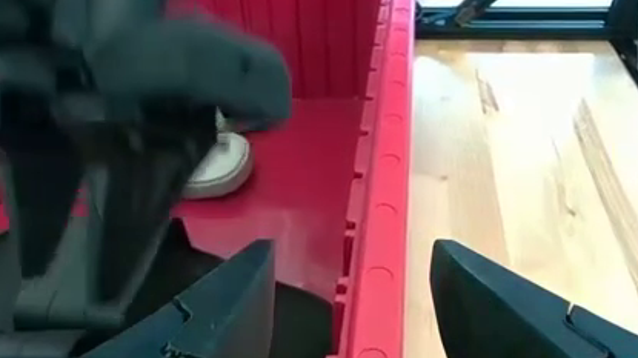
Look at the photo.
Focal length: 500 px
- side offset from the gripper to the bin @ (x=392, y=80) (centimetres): 4.3 to the right
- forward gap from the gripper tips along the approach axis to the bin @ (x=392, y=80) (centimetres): 18.4
